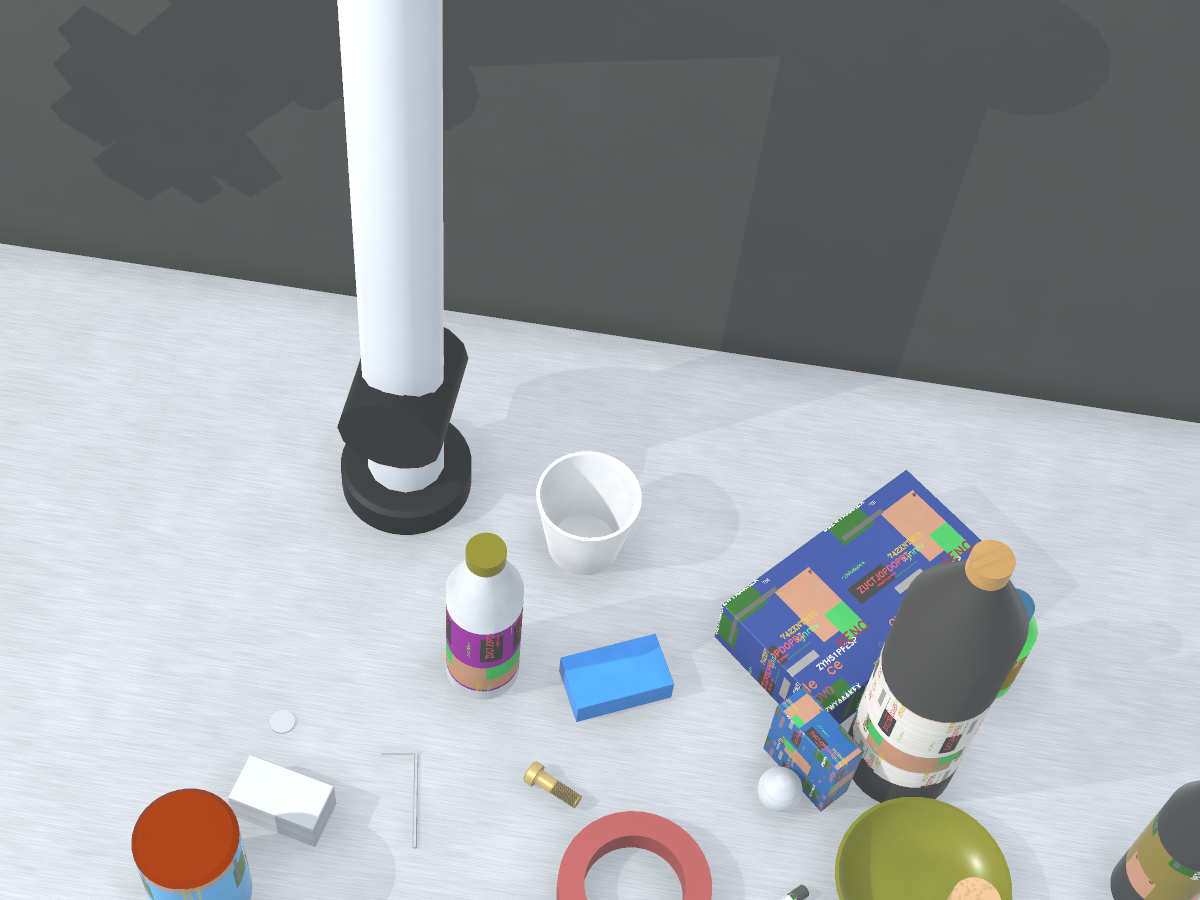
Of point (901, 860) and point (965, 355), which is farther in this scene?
point (965, 355)

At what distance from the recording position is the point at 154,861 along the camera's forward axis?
128.3cm

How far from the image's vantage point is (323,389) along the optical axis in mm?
1644

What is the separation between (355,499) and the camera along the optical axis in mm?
1549

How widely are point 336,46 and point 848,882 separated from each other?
75.0 cm

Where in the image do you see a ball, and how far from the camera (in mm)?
[780, 789], 1427 mm

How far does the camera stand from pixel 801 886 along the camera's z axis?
1.41 meters

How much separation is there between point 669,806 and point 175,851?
1.253 ft

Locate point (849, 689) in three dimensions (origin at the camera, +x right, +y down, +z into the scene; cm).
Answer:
(19.4, 18.6, 145.2)

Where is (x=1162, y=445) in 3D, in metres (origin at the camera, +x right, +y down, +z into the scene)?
(0.503, -0.004, 1.671)

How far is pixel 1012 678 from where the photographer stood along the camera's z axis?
1496 millimetres

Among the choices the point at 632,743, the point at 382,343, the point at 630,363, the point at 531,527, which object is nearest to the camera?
the point at 382,343

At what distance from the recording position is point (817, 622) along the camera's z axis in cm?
148.3

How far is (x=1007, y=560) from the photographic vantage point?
4.024 ft

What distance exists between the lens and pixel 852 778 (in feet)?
4.74

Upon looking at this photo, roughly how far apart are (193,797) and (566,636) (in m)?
0.35

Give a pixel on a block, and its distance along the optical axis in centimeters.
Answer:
(282, 800), 139.3 centimeters

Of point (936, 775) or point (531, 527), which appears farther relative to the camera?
point (531, 527)

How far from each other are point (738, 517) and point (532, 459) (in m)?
0.18
